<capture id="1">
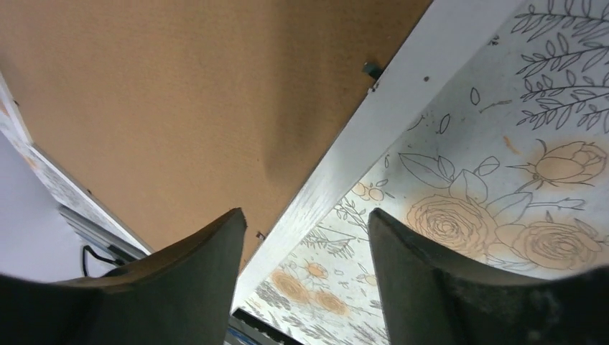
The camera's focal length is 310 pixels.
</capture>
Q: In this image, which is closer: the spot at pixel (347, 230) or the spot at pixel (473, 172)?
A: the spot at pixel (473, 172)
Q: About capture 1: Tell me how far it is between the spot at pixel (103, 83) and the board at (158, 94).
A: 2.4 in
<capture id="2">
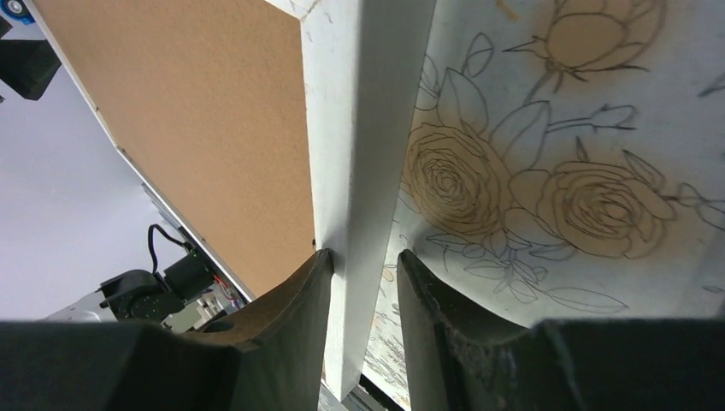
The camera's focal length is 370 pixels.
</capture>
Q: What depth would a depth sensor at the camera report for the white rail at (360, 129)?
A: 3.9 in
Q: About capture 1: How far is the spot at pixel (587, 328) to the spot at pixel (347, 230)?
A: 6.3 in
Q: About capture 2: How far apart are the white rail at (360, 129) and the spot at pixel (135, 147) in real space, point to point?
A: 16.1 in
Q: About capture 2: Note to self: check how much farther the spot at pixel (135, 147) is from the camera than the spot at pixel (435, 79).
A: 12.4 in
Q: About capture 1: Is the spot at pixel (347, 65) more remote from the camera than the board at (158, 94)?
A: nope
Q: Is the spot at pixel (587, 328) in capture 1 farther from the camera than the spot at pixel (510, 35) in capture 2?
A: nope
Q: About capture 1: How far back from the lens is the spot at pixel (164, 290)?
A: 2.5 in
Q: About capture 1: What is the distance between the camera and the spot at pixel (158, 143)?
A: 8.7 in
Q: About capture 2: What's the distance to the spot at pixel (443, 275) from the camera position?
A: 5.7 in
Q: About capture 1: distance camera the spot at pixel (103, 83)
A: 8.4 in
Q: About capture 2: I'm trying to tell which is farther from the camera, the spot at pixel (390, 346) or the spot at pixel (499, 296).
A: the spot at pixel (390, 346)
